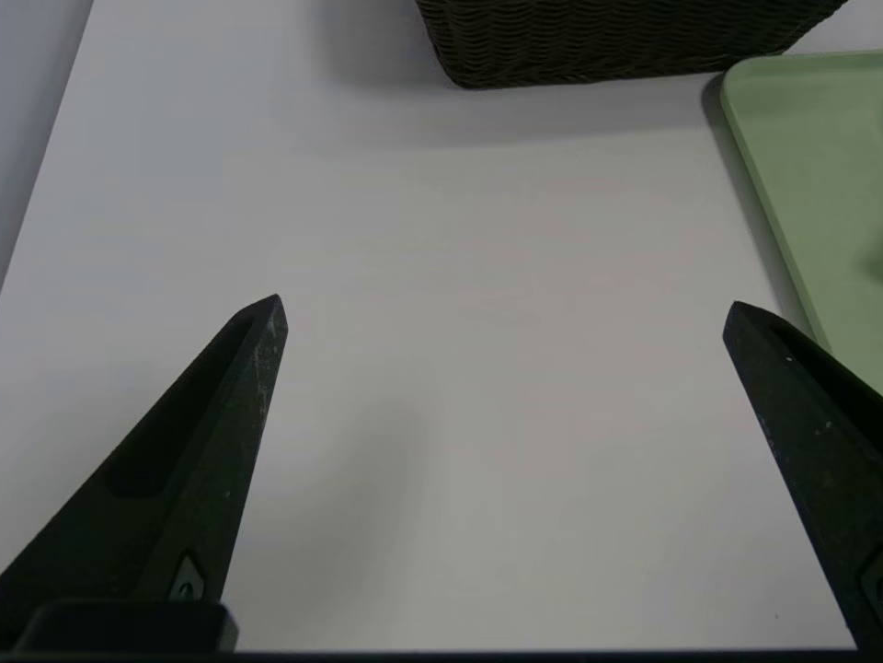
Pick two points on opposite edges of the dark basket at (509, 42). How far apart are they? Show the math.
Actual size ≈ 22.5 cm
Edge pixels: (433, 44), (791, 44)
Size in pixels = 791 - 433 = 358 px
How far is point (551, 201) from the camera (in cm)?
34.0
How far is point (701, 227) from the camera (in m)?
0.33
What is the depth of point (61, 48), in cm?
40.7
